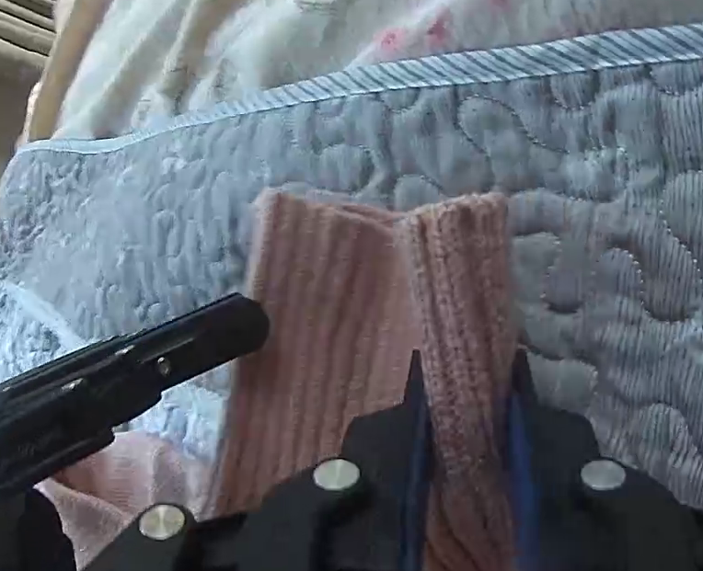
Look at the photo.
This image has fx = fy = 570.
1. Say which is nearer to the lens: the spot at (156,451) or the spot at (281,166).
spot at (281,166)
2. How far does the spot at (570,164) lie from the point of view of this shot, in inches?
6
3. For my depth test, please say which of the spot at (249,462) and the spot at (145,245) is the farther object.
spot at (145,245)
